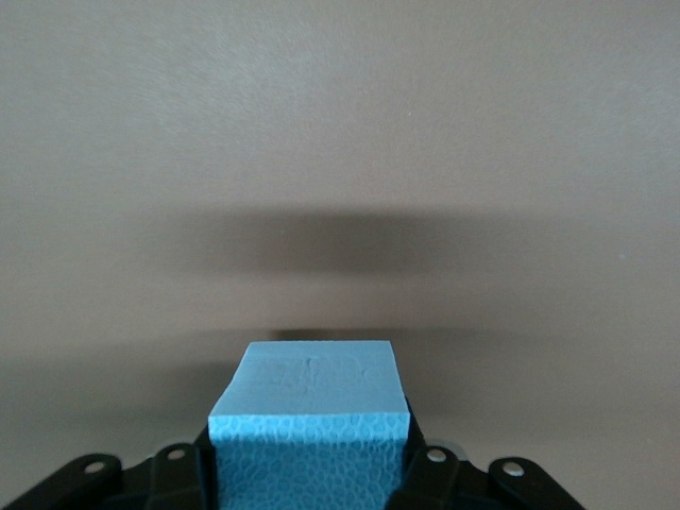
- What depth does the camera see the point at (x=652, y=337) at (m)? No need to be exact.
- 0.23m
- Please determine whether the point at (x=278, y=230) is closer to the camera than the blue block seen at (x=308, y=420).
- no
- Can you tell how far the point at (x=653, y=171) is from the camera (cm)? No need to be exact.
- 20cm
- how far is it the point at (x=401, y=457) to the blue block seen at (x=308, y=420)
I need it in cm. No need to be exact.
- 3cm
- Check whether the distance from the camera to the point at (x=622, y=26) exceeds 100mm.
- yes
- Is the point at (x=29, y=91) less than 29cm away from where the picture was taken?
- yes
